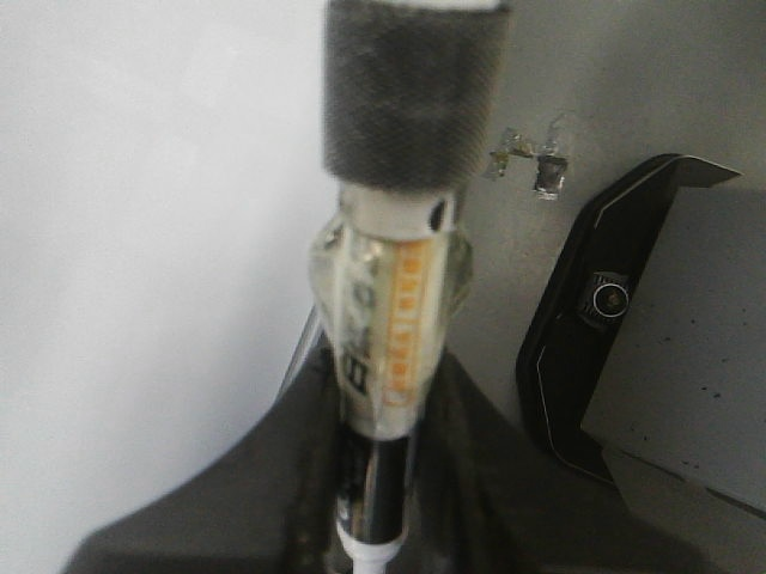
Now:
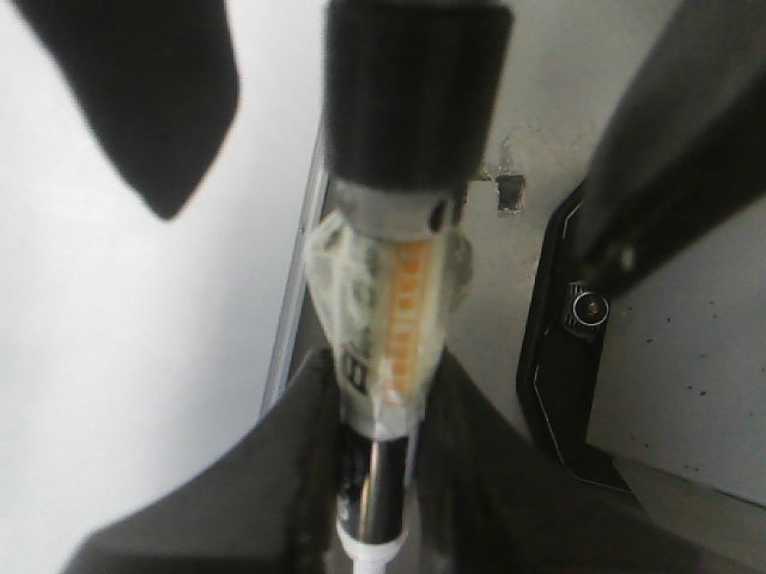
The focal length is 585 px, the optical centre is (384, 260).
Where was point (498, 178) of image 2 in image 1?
[540, 157]
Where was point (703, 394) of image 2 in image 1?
[717, 396]
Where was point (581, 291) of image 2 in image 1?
[604, 281]
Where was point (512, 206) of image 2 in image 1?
[549, 188]
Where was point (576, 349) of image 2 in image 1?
[586, 338]
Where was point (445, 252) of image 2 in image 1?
moved
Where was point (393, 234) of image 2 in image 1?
moved
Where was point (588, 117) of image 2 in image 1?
[640, 113]
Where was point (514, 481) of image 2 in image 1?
on the gripper
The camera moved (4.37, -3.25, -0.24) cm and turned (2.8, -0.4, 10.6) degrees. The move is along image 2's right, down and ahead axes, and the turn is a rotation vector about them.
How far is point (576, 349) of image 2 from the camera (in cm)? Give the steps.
In image 1: (586, 338)
Lens distortion: small
Without the rotation = (586, 338) rotated by (-2.8, 0.4, -10.6) degrees = (605, 328)
Shift in x = 605 - 576 = 29 px
Pixels from centre = 605 - 384 = 221 px
Depth = (focal length · move right - pixels from centre · move ahead) / shift = (585 · 4.37 - 221 · (-0.24)) / 29 = (2556.45 - (-53.04)) / 29 = 2609.49 / 29 = 90.0 cm
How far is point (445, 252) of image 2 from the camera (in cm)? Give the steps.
In image 1: it moved, so can't triangulate
Estimated depth ≈ 9.1 cm
